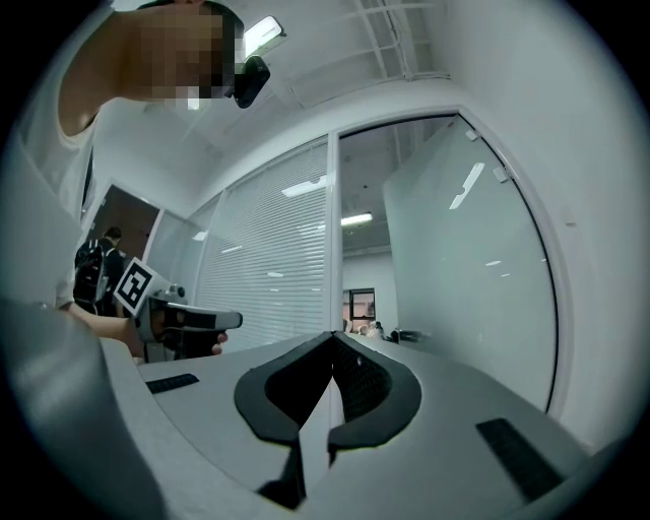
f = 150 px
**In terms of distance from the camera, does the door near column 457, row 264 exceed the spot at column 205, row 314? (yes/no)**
yes

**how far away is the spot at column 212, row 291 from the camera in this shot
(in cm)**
about 92.7 cm

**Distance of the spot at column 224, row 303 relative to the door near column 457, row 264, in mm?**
about 1192 mm

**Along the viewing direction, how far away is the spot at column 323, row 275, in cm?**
about 59.4 cm

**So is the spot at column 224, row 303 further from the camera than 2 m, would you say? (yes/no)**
no

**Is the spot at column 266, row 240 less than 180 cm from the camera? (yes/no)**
yes

